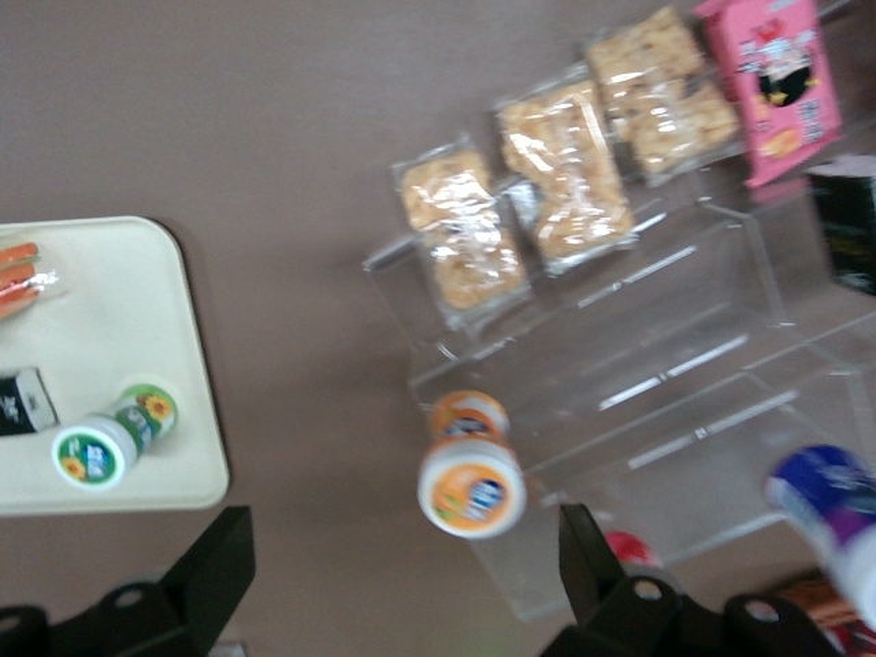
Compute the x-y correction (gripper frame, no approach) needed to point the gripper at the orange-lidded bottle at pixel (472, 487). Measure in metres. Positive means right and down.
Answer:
[+0.025, +0.048]
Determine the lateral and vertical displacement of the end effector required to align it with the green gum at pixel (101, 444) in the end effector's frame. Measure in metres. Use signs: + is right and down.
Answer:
[-0.248, +0.063]
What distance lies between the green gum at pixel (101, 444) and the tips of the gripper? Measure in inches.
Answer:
13.5
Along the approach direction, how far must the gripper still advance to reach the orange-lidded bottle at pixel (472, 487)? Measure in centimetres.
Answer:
12.3
